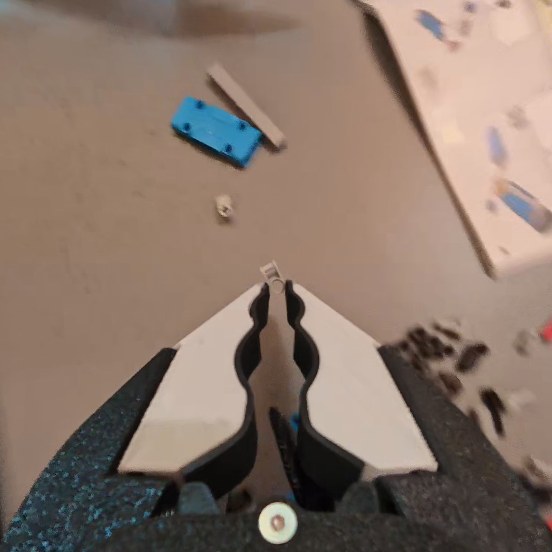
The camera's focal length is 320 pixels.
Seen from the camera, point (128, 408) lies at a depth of 0.07 m.
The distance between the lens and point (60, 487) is 0.06 m.
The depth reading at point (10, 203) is 0.23 m.
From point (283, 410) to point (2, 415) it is 0.18 m.
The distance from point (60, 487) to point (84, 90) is 0.27 m.
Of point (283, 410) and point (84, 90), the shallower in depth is point (283, 410).
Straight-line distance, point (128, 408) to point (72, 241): 0.18 m.
